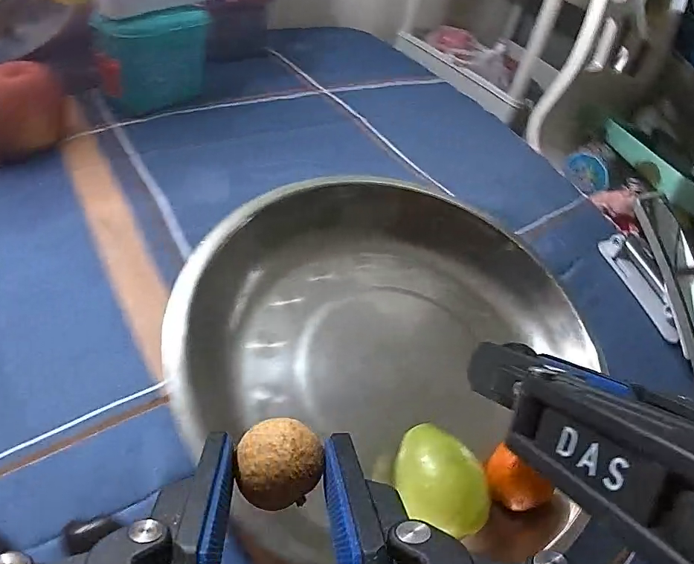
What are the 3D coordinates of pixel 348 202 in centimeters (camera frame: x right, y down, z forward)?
(0.2, -4.7, 27.0)

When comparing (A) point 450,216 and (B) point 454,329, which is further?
(A) point 450,216

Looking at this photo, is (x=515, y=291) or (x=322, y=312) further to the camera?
(x=515, y=291)

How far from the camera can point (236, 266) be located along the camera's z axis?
8.78 inches

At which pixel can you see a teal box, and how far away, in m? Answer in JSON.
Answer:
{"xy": [154, 54], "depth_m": 0.292}

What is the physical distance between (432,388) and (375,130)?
9.40 inches

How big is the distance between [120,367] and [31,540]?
0.299 feet

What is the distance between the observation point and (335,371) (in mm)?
223

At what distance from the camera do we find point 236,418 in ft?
0.619

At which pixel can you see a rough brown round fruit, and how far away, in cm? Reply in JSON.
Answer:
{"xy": [280, 463], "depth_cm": 10.5}

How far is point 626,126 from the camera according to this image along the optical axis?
49.7 cm

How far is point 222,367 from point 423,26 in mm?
616

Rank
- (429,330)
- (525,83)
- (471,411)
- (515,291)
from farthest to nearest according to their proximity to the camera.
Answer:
(525,83)
(515,291)
(429,330)
(471,411)

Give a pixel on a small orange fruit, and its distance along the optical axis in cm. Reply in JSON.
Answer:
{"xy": [515, 478], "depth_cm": 18.4}

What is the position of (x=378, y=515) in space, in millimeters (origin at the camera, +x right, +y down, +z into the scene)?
(8, 47, 84)

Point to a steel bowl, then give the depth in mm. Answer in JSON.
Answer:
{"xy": [340, 277], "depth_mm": 261}

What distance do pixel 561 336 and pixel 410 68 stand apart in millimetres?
389

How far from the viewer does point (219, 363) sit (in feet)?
0.645

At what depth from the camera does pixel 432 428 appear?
188mm

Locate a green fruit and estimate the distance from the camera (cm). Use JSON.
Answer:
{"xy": [440, 489], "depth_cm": 16.3}

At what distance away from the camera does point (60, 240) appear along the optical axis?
0.731ft

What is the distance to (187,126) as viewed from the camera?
32.2 centimetres
